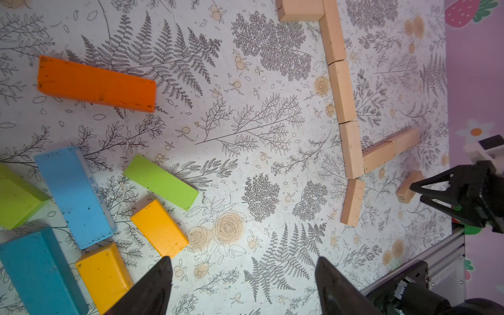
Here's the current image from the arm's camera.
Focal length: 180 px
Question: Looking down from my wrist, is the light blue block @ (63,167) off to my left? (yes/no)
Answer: yes

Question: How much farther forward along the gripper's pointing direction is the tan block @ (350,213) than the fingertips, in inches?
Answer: 6.5 in

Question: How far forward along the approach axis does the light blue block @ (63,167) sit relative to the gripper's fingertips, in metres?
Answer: 0.076 m

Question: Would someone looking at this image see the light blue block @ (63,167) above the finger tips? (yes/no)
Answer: yes

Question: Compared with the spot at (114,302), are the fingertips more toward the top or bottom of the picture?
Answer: top

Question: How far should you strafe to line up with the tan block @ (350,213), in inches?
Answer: 7.0 in to the right

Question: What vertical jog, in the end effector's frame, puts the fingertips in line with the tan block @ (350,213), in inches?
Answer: 4.5 in down

